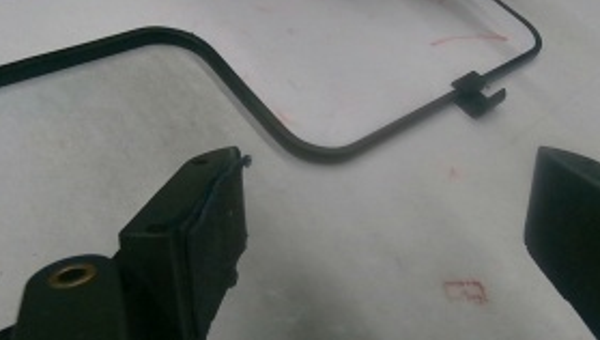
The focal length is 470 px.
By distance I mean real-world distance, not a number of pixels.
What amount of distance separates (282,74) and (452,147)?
2.80 inches

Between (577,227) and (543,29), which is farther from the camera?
(543,29)

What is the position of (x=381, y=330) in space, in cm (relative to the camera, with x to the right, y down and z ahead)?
(2.3, 4.5, 13.0)

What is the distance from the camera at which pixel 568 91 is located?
0.701 feet

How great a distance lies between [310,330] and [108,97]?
0.332 feet

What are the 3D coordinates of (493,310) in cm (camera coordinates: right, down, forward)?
(6.0, 4.4, 13.9)

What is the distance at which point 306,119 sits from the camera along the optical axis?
167 millimetres

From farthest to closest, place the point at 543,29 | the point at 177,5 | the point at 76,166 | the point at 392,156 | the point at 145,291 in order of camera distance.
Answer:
the point at 543,29
the point at 177,5
the point at 392,156
the point at 76,166
the point at 145,291

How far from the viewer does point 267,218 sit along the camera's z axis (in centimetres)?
14.5

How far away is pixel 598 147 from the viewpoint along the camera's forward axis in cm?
19.3

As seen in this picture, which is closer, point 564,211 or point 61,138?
point 564,211

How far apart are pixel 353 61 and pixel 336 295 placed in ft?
0.325

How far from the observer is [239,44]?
0.184 m

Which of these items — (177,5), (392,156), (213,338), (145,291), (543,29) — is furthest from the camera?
(543,29)

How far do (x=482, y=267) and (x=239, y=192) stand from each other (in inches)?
3.64

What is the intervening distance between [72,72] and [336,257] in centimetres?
10.9

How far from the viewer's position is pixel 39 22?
0.564ft

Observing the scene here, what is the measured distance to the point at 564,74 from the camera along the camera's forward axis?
0.221 m

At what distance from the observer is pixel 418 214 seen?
0.156m

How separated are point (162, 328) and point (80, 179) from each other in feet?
0.281

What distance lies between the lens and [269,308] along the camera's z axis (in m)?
0.129

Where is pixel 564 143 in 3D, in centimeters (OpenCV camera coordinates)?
(11.4, -1.2, 19.1)
